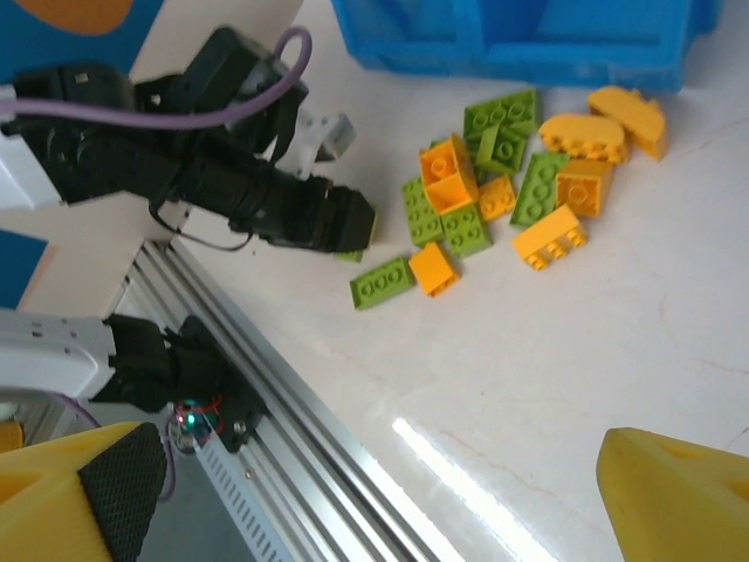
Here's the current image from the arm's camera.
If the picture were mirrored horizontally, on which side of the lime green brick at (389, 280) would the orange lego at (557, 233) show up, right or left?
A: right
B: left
B: left
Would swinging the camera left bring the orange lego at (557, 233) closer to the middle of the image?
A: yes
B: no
B: no
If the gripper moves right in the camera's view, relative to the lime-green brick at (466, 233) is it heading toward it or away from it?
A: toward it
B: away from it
A: toward it
